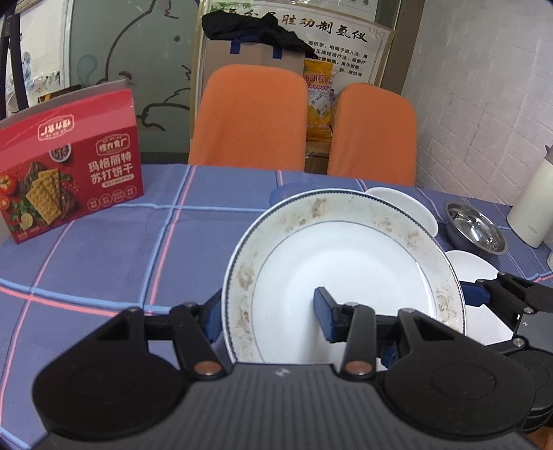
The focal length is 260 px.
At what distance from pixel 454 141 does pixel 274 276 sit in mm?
1046

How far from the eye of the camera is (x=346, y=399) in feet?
0.160

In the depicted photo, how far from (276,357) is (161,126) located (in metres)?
1.458

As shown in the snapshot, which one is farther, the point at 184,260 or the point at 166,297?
the point at 184,260

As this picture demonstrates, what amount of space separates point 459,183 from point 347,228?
3.029 ft

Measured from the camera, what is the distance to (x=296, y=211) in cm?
17.4

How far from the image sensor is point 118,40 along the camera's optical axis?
0.858 meters

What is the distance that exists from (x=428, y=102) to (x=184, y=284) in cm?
126.0

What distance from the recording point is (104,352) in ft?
0.179

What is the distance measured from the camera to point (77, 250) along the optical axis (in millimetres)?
238

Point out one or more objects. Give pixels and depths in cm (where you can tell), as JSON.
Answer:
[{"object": "cracker box", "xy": [69, 166], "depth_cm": 23.1}, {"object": "blue bowl", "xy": [287, 192]}, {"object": "big plate", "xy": [346, 273], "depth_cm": 17.6}]

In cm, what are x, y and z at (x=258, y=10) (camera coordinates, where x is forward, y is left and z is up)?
(87.9, 12.9, 103.0)

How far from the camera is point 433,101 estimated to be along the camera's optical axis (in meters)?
0.940

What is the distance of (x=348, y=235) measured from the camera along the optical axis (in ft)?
0.616

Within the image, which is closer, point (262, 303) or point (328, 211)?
point (262, 303)

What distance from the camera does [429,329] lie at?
0.081 metres

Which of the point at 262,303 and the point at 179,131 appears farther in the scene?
the point at 179,131

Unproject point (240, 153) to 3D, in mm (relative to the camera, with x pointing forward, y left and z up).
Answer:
(819, 150, 252)
